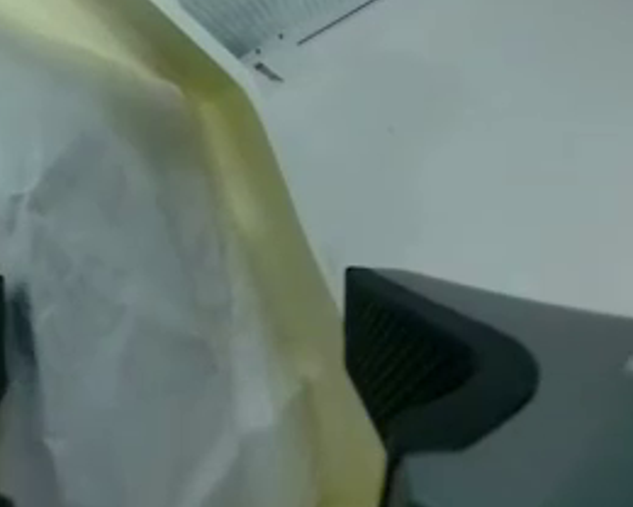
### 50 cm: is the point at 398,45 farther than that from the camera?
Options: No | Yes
Yes

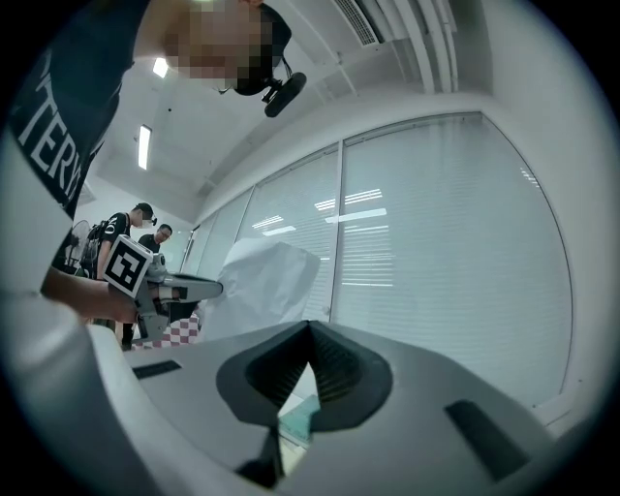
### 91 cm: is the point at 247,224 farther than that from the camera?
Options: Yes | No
Yes

